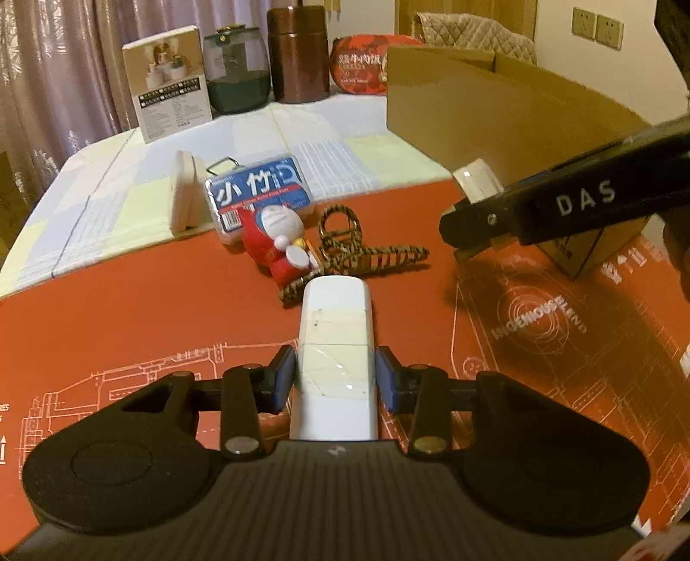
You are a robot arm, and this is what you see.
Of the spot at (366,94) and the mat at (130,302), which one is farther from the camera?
the spot at (366,94)
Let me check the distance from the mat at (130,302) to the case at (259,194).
5 inches
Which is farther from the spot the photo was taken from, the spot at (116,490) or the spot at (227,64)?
the spot at (227,64)
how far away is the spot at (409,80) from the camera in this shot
13 inches
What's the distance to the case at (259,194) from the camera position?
10 inches
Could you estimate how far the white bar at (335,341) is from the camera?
6 inches
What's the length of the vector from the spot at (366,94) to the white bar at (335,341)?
22 inches
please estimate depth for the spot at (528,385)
7 inches
